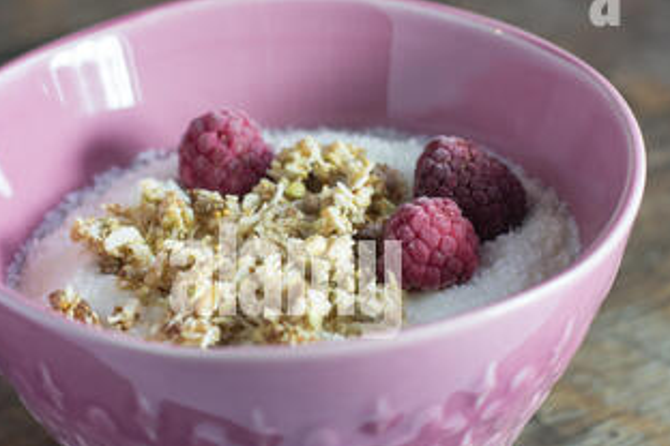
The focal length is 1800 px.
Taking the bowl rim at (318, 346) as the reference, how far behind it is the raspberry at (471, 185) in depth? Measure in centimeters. 6.7 centimetres
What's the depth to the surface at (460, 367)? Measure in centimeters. 29.0 centimetres
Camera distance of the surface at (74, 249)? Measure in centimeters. 35.1 centimetres
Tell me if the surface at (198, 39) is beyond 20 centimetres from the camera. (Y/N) Y
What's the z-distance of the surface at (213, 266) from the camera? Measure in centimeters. 32.7 centimetres
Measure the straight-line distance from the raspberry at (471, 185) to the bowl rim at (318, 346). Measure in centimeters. 7.9 centimetres
